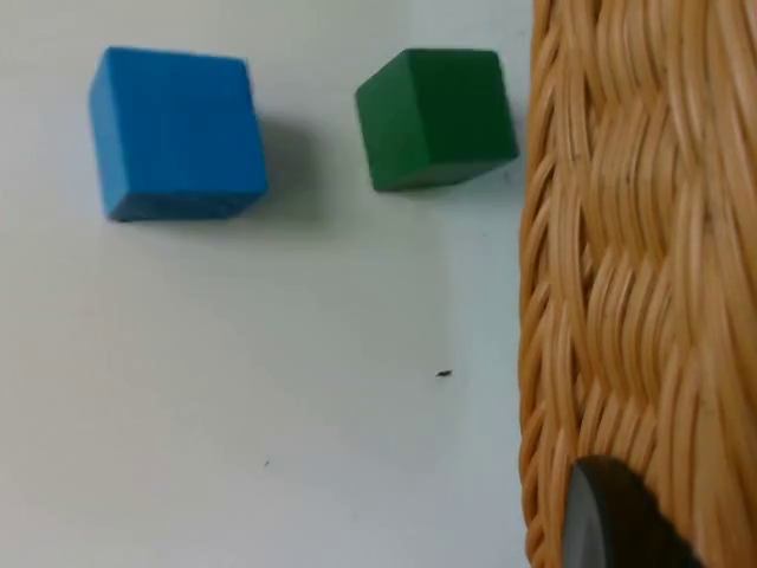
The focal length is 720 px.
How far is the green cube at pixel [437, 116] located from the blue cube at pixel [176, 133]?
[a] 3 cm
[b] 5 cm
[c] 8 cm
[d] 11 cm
[d] 11 cm
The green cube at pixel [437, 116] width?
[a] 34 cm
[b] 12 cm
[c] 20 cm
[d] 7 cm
[d] 7 cm
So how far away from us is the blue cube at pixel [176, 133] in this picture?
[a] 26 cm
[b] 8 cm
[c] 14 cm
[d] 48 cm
[a] 26 cm
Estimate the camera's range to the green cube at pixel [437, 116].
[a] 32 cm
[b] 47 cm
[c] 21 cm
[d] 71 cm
[a] 32 cm
